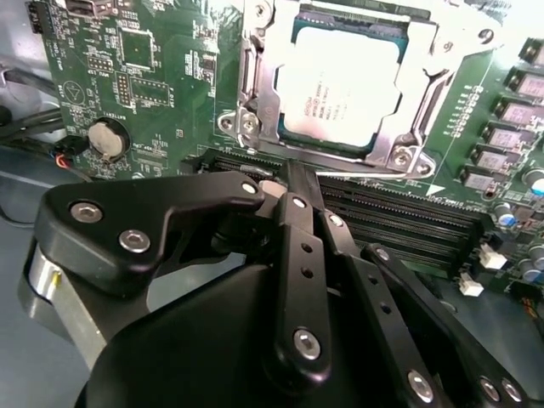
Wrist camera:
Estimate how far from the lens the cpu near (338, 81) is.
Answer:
~0.134 metres.
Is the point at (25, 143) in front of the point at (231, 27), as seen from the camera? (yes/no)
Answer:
No.
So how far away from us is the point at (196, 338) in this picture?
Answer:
~0.064 metres.
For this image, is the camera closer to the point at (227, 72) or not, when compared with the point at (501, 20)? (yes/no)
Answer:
No.
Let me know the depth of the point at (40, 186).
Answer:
~0.210 metres.
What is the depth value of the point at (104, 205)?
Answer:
~0.078 metres.
